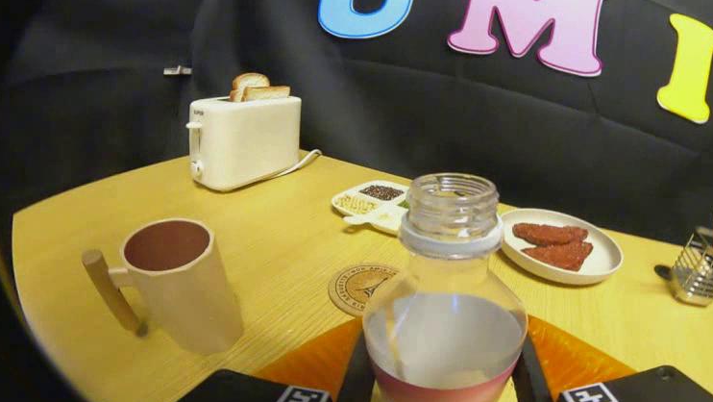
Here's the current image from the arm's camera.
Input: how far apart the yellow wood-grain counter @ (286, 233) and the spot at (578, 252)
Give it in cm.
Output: 37.0 centimetres
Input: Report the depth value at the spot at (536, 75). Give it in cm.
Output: 50.7 centimetres
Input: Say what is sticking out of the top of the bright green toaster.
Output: The toaster is white, not bright green, and slices of bread are sticking out of it.
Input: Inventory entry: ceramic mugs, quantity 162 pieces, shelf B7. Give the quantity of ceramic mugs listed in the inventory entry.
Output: 162 pieces
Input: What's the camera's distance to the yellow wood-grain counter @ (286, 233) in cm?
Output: 39.7 centimetres
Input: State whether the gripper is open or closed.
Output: Closed around a bottle
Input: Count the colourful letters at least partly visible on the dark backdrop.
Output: Three
